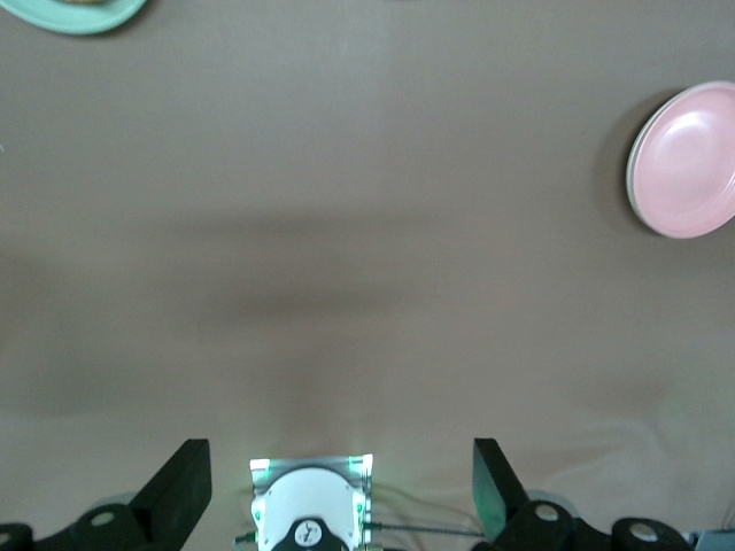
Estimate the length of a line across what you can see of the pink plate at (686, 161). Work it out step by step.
True size ≈ 19.6 cm
Opposite edges: (679, 92), (679, 238)
Size in the image = 238 - 92 = 146 px
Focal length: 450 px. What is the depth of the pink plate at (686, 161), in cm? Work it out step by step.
Depth = focal length · true size / size in the image = 450 · 19.6 / 146 = 60.4 cm
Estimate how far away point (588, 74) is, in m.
0.551
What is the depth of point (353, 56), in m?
0.512
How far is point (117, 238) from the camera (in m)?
0.551
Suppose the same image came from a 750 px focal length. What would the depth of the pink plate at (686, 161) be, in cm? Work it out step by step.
Depth = focal length · true size / size in the image = 750 · 19.6 / 146 = 100.7 cm
